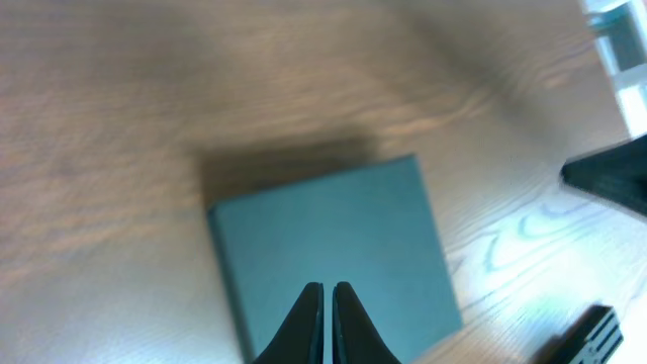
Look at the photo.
Camera-to-spot at column 299, row 233 range? Answer in centimeters. Use a full sentence.

The distance between the lens and the spot at column 299, row 233 is 26.9 cm.

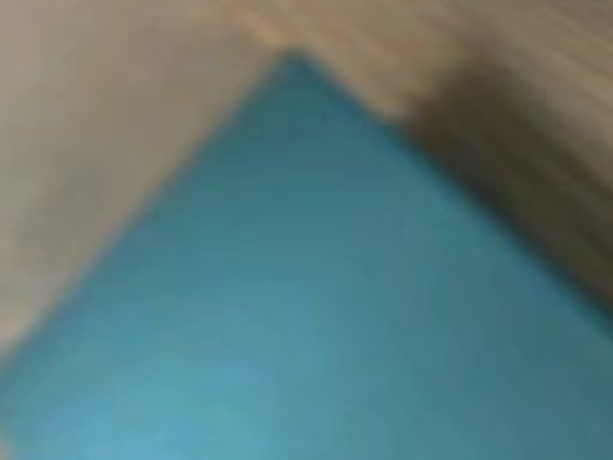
Camera-to-spot at column 351, row 108 range? Answer in centimeters. Use a full sentence.

The distance between the lens and the spot at column 351, row 108 is 29.2 cm.

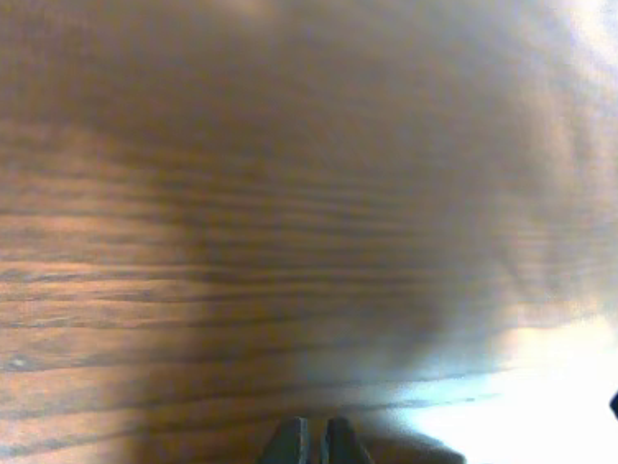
Camera-to-spot at column 617, row 150 range? Answer in centimeters. Use a full sentence.

The distance between the lens and the spot at column 617, row 150 is 40.8 cm.

